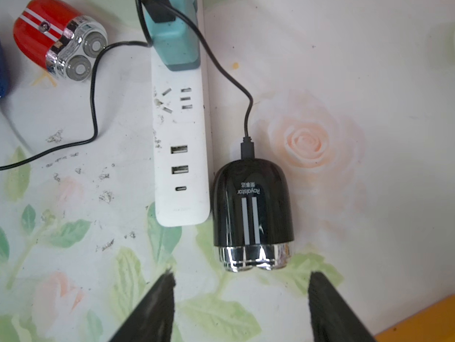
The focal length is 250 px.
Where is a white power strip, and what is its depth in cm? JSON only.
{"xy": [180, 89], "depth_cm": 19.0}
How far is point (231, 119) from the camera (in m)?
0.210
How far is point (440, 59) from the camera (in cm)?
20.5
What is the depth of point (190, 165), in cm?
18.0
